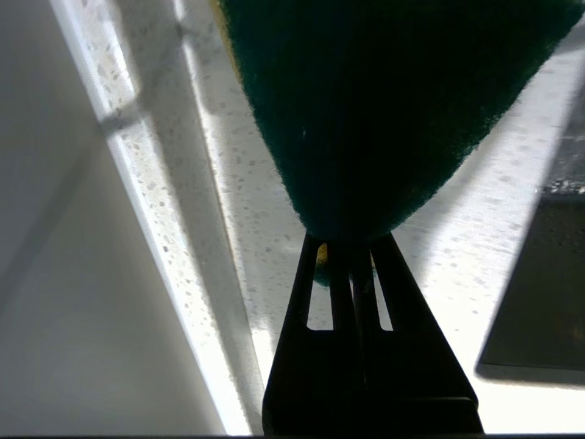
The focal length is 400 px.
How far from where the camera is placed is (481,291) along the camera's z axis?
0.712 ft

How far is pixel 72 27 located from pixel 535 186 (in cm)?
18.5

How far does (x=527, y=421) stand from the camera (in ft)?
0.99

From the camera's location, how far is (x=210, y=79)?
162 millimetres

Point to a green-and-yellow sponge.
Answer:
(386,103)

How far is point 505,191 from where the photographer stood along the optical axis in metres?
0.18

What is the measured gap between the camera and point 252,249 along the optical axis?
0.22 meters

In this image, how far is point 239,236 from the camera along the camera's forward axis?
215 mm

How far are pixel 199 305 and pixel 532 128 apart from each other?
6.54 inches

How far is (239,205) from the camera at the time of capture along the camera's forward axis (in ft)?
0.66

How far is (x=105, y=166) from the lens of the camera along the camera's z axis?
0.470 feet

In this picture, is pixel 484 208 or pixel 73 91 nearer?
pixel 73 91

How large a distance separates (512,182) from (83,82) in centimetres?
17.2

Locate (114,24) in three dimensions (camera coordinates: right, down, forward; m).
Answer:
(-0.051, -0.056, 0.118)

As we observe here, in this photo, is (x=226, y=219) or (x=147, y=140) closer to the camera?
(x=147, y=140)

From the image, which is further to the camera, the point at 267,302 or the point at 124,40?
the point at 267,302

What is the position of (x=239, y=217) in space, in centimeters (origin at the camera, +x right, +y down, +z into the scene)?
(-2.7, -0.1, 20.7)
